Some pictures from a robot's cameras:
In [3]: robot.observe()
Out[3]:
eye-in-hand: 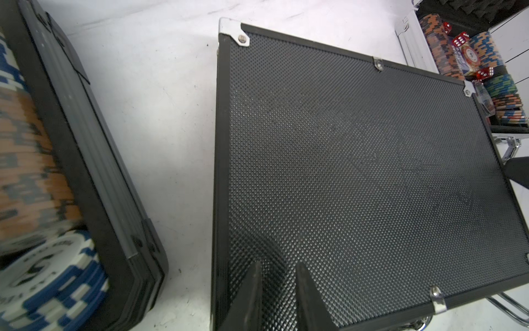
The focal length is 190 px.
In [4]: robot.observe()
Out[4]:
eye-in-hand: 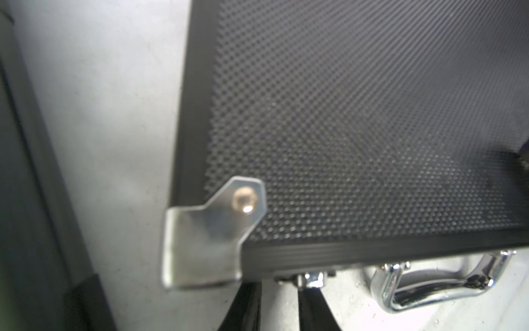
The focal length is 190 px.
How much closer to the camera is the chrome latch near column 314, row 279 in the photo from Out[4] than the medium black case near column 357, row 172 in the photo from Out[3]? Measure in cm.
6.2 cm
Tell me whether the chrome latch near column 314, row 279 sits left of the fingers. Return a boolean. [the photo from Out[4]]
false
